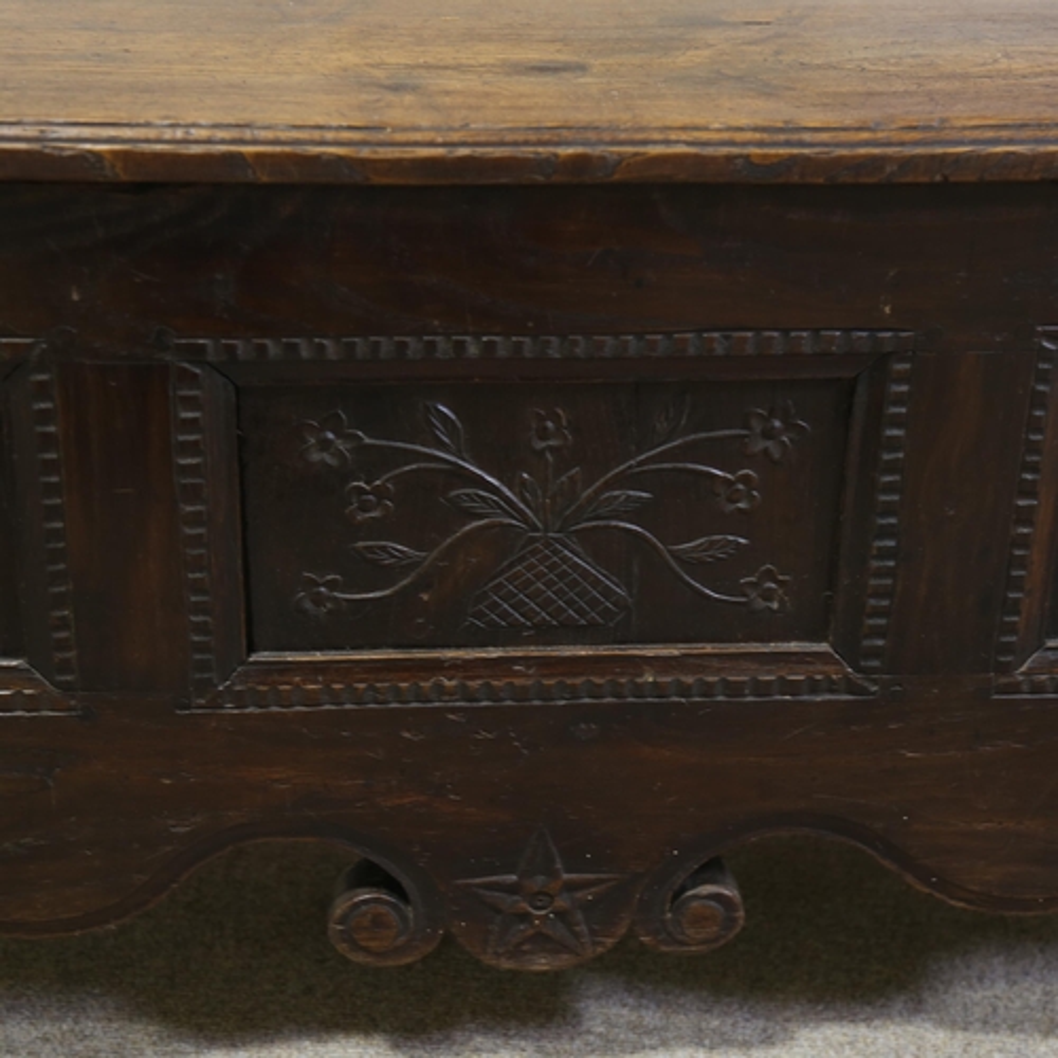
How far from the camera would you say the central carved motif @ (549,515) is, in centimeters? 156.7 cm.
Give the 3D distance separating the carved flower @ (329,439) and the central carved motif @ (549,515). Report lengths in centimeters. 14.1 cm.
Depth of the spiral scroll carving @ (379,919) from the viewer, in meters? 1.664 m.
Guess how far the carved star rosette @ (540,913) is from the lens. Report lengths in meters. 1.664 m.
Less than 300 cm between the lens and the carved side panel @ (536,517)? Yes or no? Yes.
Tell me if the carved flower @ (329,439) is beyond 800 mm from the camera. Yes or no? Yes.
